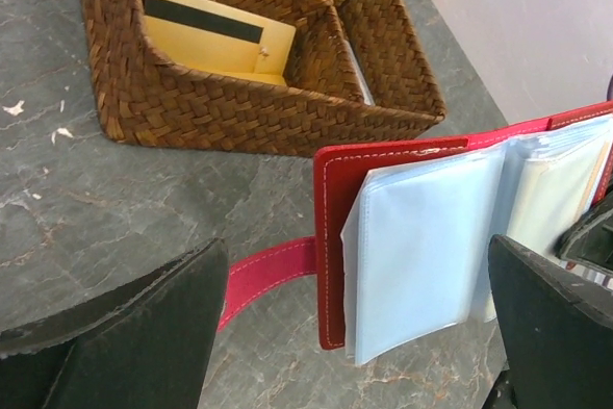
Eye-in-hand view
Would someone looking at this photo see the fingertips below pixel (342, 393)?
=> No.
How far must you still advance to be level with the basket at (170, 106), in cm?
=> Looks like 11.7 cm.
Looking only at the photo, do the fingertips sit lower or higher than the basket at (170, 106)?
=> In the photo, the fingertips appear lower than the basket at (170, 106).
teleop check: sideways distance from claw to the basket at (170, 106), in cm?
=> Estimate: 10.5 cm to the left.
